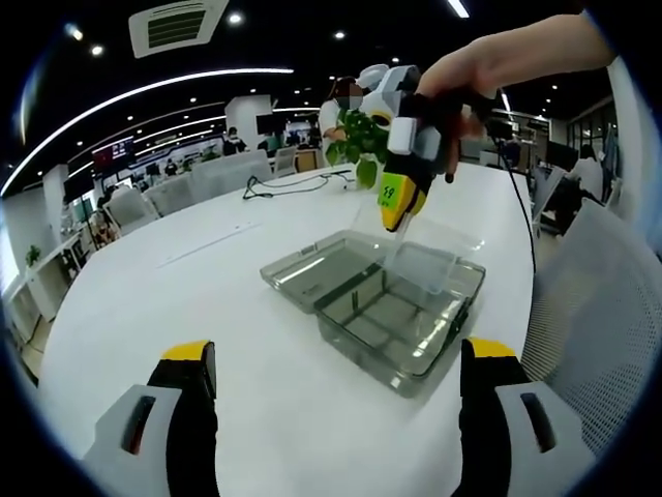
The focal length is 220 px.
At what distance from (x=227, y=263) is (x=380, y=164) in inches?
20.81

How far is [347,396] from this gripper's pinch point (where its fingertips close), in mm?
72

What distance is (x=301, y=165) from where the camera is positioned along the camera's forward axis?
4.088 m

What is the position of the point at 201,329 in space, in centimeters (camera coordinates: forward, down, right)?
(21.8, 10.1, -16.7)

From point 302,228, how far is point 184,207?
1.257m

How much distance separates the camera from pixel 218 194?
1009mm

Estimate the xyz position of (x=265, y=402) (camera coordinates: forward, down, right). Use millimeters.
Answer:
(144, 131, -60)

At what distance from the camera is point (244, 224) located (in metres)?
0.531

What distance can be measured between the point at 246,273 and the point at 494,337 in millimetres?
351

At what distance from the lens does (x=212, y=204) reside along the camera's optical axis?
2.636 ft

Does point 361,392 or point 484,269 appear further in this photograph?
point 484,269

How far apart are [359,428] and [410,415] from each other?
0.133 ft

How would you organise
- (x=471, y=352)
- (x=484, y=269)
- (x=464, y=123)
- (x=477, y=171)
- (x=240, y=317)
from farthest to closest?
(x=477, y=171)
(x=240, y=317)
(x=484, y=269)
(x=464, y=123)
(x=471, y=352)

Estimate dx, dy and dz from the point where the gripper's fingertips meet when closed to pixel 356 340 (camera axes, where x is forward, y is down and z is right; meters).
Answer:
(0.038, 0.011, 0.012)

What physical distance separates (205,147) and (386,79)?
5965mm

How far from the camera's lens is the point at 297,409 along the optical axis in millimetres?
139

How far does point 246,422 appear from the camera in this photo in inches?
4.87

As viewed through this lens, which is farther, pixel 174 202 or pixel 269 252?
pixel 174 202

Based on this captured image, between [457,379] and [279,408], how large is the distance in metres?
0.154

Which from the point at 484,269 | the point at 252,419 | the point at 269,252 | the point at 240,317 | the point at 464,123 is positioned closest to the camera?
the point at 252,419

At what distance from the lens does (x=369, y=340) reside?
200 mm

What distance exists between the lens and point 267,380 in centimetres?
16.4

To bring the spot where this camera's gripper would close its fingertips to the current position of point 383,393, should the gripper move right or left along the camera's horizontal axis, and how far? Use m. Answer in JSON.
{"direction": "right", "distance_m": 0.035}

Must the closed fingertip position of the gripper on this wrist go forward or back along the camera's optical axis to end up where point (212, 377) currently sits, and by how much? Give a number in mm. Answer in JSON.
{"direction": "back", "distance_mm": 38}

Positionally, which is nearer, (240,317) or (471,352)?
(471,352)

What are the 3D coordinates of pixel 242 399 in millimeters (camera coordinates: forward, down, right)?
(144, 133, -82)

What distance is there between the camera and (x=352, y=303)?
0.228m
